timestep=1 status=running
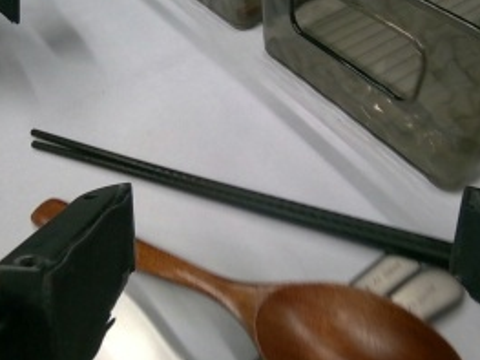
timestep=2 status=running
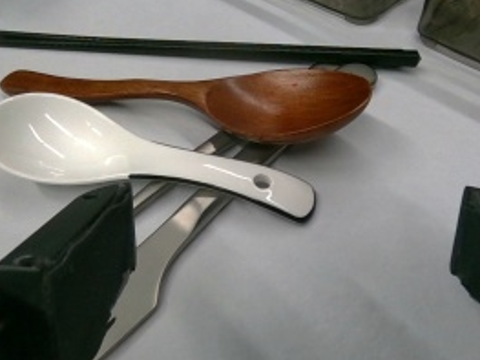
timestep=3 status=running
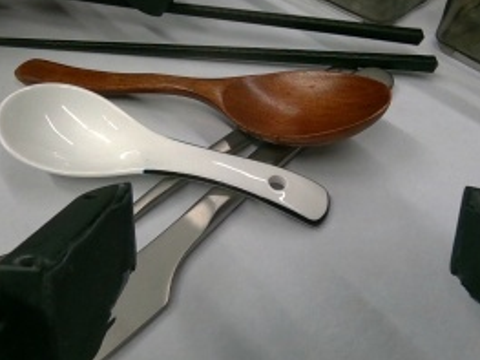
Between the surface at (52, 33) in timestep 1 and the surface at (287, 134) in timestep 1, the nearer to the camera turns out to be the surface at (287, 134) in timestep 1.
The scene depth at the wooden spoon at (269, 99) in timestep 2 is 0.15 m.
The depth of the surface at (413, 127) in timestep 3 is 0.17 m.
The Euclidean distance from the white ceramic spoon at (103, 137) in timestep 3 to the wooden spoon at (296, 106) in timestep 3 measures 0.08 m.
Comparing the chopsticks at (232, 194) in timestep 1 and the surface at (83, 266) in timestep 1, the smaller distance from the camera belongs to the surface at (83, 266) in timestep 1.
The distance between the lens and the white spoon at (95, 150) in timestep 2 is 0.16 m.
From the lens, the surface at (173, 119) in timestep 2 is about 0.18 m away.
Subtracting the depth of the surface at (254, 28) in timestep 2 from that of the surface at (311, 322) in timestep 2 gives -0.10 m.
